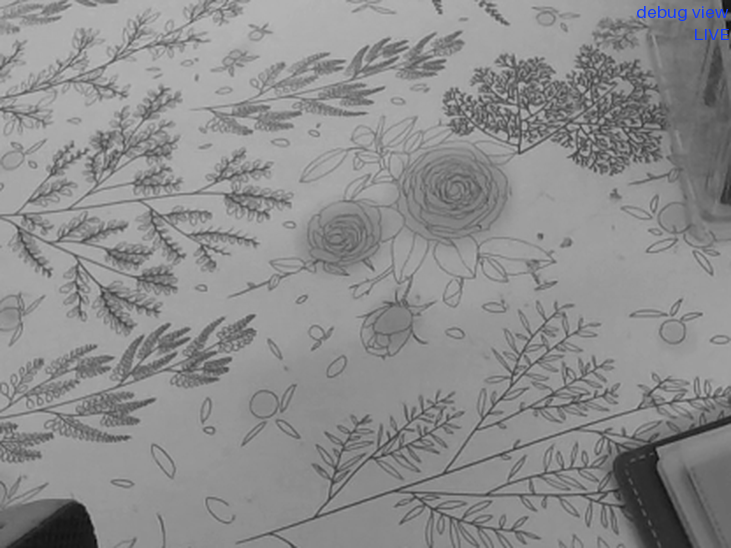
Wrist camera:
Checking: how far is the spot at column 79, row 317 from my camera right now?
Estimated at 9.7 in.
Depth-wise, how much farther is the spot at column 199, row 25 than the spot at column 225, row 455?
3.2 in farther.
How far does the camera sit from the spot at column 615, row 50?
10.5 in or so.
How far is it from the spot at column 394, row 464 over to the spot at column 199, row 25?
Just about 8.0 in.
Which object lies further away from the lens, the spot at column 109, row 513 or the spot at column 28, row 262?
I'd go with the spot at column 28, row 262.
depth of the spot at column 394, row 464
8.3 in from the camera.
